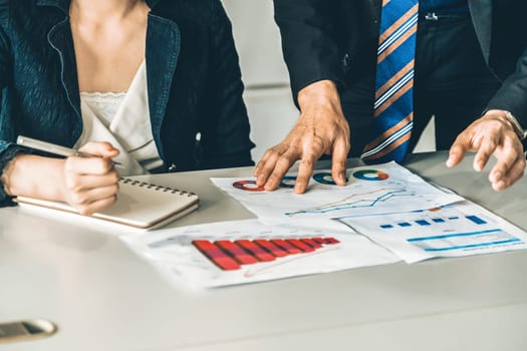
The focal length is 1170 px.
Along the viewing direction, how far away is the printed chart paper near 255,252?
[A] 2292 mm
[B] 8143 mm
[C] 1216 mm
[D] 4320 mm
C
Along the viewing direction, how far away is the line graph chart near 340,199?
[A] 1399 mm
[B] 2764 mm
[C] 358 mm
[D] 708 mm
A
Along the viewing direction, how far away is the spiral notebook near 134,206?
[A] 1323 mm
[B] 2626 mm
A
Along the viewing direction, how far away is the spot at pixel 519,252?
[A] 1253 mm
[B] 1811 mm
A
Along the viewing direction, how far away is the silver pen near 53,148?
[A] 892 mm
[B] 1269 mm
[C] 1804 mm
B
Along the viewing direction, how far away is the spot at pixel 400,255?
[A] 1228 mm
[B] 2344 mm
A
